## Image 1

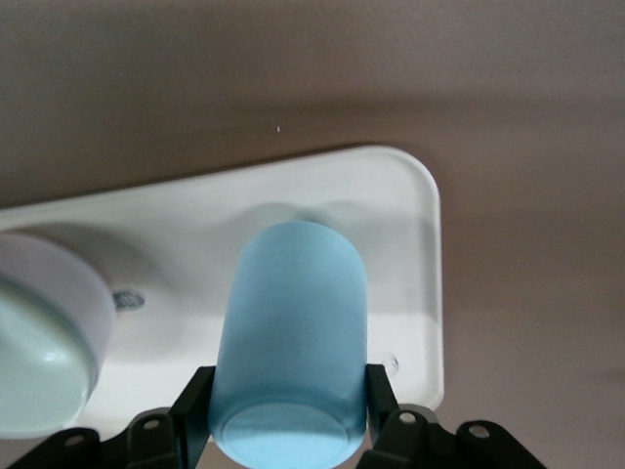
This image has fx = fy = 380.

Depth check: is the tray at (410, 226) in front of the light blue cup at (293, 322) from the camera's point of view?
no

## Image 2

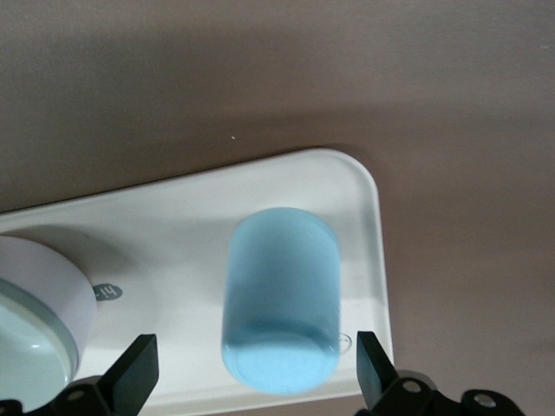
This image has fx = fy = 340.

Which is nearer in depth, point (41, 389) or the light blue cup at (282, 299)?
the light blue cup at (282, 299)

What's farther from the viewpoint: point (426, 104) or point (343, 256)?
point (343, 256)

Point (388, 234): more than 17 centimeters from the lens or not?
yes

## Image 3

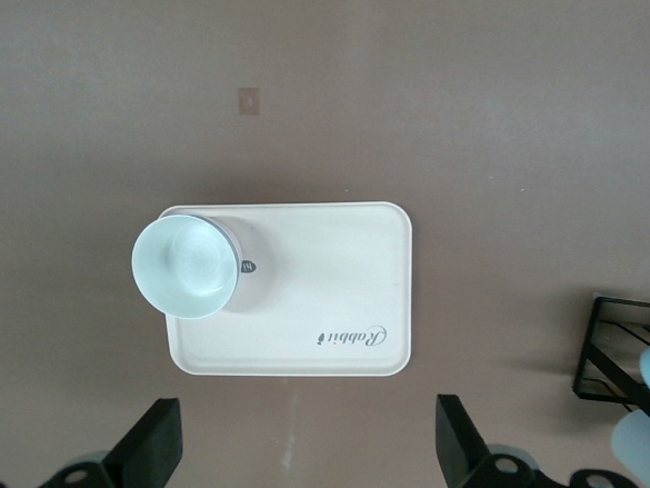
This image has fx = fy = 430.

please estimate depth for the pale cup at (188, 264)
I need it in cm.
52.1 centimeters

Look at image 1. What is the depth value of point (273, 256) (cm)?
15.9 centimeters

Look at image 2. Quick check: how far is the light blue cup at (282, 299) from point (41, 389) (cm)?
20.1 centimeters

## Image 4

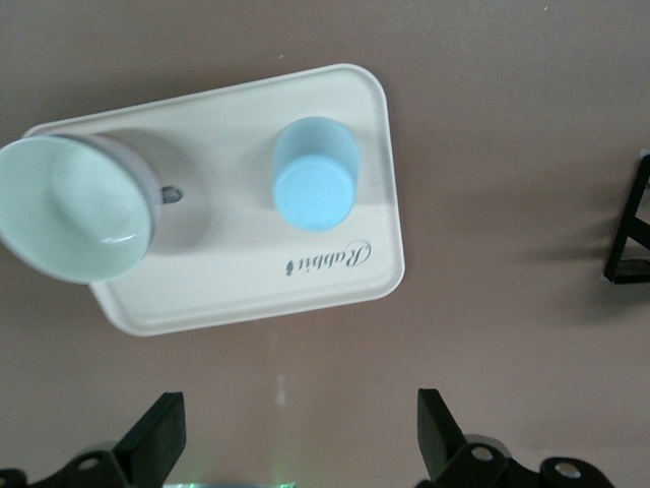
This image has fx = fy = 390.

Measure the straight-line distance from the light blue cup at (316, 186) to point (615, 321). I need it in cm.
39.1 centimeters

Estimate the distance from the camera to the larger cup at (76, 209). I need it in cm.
34.1 centimeters

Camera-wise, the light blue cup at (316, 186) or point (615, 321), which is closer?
the light blue cup at (316, 186)

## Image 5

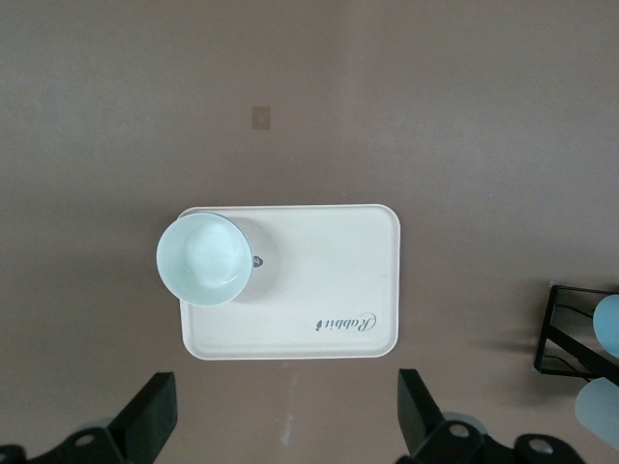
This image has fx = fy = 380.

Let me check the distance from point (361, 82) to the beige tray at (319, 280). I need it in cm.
27.0 centimeters

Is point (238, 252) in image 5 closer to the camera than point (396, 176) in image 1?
no

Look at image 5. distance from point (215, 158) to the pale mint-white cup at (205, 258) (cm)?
13.6 centimeters

